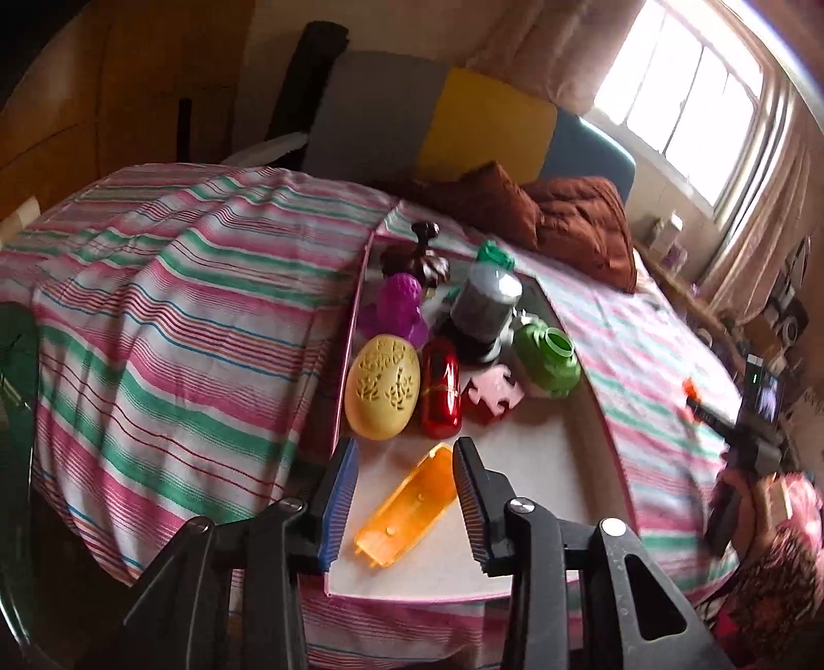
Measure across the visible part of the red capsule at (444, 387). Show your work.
Actual size ≈ 2.5 cm
Edges: (420, 389), (459, 387)
Apparent size = sqrt((459 - 420)^2 + (389 - 387)^2) = 39 px
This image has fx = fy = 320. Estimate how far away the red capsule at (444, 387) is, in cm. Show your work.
Distance = focal length * actual size / apparent size = 320 * 2.5 / 39 = 20.5 cm
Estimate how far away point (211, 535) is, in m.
0.06
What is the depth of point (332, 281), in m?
0.28
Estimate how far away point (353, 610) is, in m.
0.12
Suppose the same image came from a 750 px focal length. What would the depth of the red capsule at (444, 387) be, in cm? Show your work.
Distance = focal length * actual size / apparent size = 750 * 2.5 / 39 = 48.1 cm
